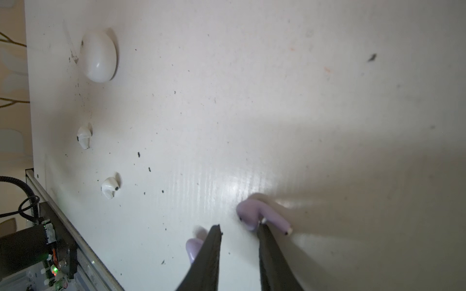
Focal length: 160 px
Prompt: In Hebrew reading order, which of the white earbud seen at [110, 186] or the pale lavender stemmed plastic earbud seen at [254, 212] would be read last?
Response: The white earbud.

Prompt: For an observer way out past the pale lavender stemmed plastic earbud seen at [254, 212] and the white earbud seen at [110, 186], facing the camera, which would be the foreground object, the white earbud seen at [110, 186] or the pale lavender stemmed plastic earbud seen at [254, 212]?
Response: The white earbud.

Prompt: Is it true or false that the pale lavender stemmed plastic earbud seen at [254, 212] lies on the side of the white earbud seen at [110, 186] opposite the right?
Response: False.

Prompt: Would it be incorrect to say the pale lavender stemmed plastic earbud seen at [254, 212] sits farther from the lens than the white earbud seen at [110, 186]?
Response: Yes.

